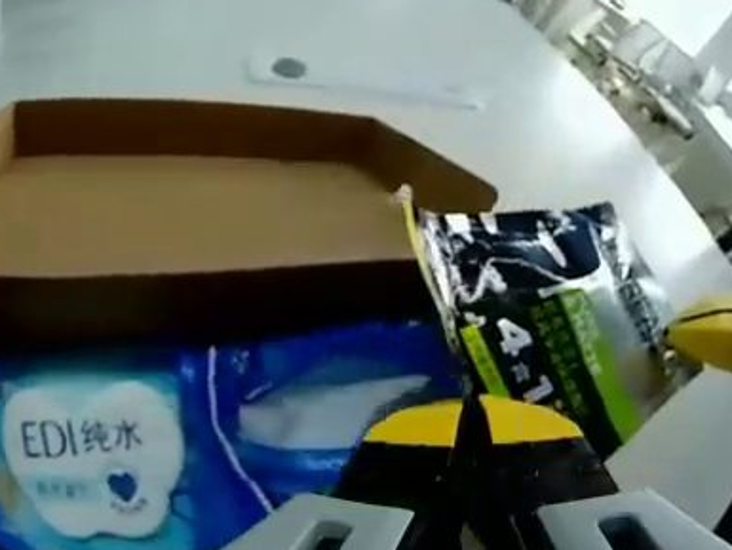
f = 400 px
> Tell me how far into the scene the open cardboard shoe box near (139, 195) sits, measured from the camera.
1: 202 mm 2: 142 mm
1: 202 mm
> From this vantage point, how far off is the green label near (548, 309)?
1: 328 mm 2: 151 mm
2: 151 mm
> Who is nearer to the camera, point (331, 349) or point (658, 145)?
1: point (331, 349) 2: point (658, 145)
1: point (331, 349)
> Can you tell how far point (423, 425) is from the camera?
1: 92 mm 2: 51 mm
1: 92 mm
